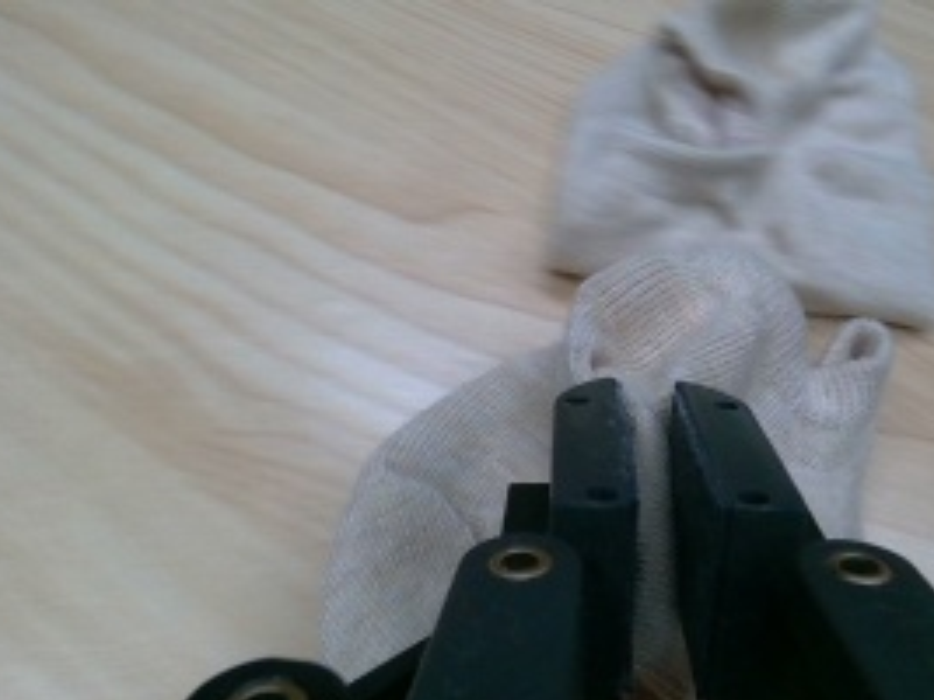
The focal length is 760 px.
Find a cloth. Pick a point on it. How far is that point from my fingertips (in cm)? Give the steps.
Where the fingertips would meet: pixel (643, 464), depth ≈ 11.2 cm
Cloth: pixel (746, 127), depth ≈ 16.6 cm
Forward = object depth - fingertip depth = 16.6 - 11.2 = 5.4 cm
Right of the fingertips ≈ 2.7 cm
Down from the fingertips ≈ -7.0 cm
Total distance = sqrt(forward^2 + right^2 + down^2) = sqrt(5.4^2 + 2.7^2 + (-7.0)^2) = 9.2 cm
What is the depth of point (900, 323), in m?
0.167
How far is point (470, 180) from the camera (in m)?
0.176
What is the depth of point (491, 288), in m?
0.160
